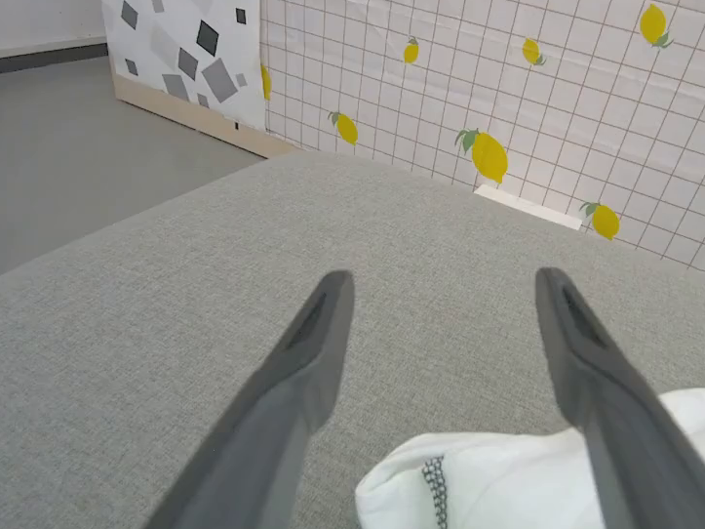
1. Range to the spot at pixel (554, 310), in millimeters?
93 mm.
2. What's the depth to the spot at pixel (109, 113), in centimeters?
143.4 cm.
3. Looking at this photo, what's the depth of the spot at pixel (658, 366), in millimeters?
264 mm.
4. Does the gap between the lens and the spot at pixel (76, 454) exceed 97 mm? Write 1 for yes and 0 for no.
1
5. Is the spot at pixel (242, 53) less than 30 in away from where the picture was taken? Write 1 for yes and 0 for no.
0
